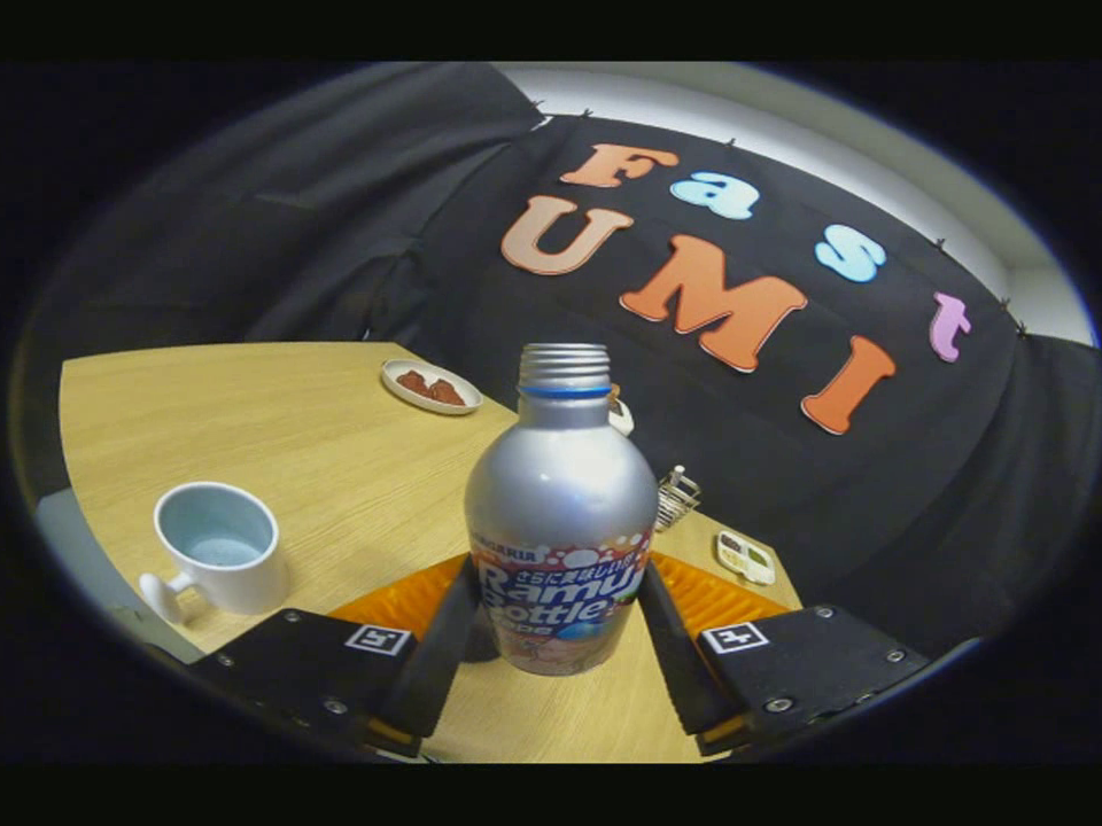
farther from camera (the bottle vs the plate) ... the plate
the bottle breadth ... 6.1 centimeters
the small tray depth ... 63.3 centimeters
